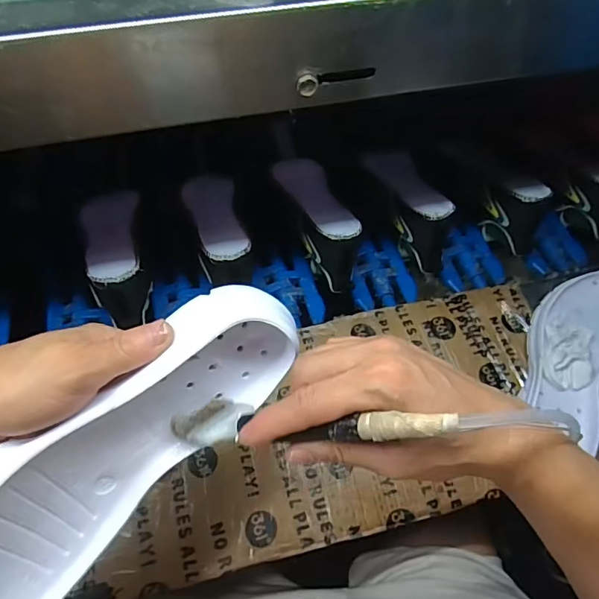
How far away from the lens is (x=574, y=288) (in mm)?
636

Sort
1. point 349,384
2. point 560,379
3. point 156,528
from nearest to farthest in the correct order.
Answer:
point 349,384 < point 156,528 < point 560,379

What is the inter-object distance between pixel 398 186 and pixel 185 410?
1.587ft

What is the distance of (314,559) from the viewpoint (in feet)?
2.428

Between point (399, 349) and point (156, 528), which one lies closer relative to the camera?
point (399, 349)

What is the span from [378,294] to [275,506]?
0.324 m

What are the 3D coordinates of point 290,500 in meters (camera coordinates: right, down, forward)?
(-0.010, 0.215, 0.509)

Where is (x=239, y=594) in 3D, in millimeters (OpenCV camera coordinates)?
(-70, 345, 556)

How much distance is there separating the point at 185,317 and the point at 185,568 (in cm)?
30.8

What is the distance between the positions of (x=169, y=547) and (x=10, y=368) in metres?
0.304

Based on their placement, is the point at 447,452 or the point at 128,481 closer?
the point at 447,452

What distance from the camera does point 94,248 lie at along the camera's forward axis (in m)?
0.612

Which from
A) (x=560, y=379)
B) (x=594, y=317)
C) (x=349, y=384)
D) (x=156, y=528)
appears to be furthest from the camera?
(x=594, y=317)

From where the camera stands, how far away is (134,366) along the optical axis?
29.2 centimetres

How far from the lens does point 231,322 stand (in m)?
0.315

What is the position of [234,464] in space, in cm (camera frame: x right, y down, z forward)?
(-7.2, 18.1, 52.3)

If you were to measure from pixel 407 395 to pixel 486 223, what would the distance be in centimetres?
59.9

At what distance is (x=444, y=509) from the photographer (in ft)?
1.683

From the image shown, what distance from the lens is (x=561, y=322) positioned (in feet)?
1.980

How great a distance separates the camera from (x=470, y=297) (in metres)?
0.651

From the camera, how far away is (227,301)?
1.067 ft

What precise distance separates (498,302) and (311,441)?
47.2 cm

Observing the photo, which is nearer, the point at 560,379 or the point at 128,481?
the point at 128,481
